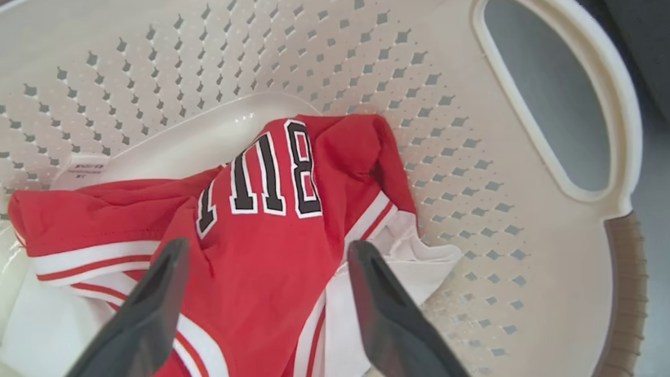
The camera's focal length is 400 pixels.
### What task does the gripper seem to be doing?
Handling laundry

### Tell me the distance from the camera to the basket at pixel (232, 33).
0.223 m

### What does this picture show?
A two-fingered gripper hovers over a crumpled red garment with white stripes and black-and-white lettering, lying with white items in a pale perforated plastic basket.

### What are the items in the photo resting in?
They are inside a pale plastic basket with perforated sides.

